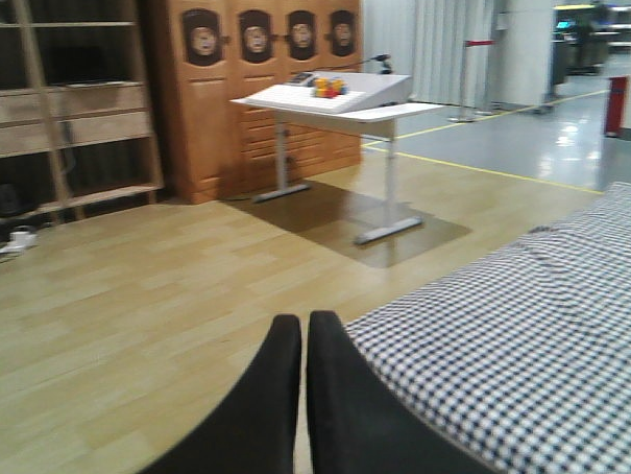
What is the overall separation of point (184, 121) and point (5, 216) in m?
1.127

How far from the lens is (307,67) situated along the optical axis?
3.714m

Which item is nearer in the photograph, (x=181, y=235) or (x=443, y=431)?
(x=443, y=431)

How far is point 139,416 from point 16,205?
190.5 centimetres

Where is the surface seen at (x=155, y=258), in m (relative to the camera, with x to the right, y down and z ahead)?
(-0.800, 0.107, 2.583)

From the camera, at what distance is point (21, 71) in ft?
9.860

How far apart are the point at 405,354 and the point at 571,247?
68.7 centimetres

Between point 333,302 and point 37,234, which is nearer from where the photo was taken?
point 333,302

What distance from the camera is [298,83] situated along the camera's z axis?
3065 millimetres

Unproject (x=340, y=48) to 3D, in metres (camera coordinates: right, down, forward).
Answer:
(0.190, -1.426, 3.881)

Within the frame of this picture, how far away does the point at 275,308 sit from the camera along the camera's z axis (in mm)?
2087

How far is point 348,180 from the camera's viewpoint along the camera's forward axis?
388.6cm

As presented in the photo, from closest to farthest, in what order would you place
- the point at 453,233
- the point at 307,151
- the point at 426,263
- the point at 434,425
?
the point at 434,425
the point at 426,263
the point at 453,233
the point at 307,151

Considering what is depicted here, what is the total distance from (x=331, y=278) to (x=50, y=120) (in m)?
1.822

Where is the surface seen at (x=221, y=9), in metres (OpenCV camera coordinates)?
(-0.576, -1.395, 3.135)

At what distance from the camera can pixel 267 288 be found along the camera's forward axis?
2250mm

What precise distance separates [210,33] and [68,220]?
143.4 cm

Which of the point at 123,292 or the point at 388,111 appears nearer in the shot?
the point at 123,292

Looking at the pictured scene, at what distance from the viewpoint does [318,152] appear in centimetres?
401.7

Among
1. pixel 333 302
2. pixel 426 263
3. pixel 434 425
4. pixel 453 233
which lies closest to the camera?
pixel 434 425

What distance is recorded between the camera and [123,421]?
4.918 ft

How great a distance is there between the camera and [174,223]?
10.004 ft

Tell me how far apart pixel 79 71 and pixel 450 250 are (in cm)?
237.2
